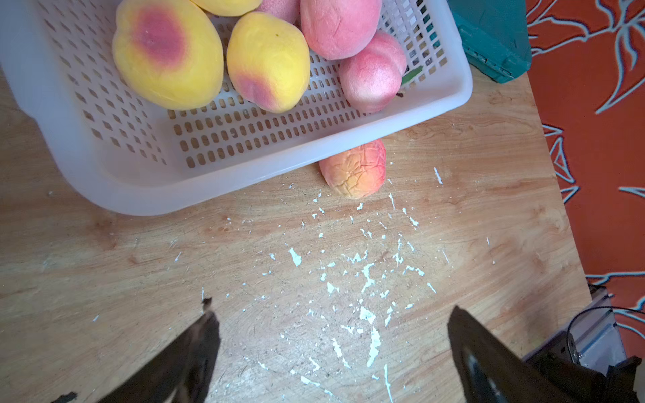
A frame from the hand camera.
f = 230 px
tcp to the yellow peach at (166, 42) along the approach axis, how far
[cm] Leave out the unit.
12.6
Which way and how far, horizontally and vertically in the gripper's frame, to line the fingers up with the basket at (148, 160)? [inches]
5.1 left, 1.4 up
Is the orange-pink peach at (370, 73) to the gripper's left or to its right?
right
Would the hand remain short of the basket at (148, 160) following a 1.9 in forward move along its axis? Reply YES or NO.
YES
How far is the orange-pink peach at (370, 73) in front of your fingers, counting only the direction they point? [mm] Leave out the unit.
211
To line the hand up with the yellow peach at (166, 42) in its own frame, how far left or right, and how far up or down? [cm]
11.2 left, 10.6 up
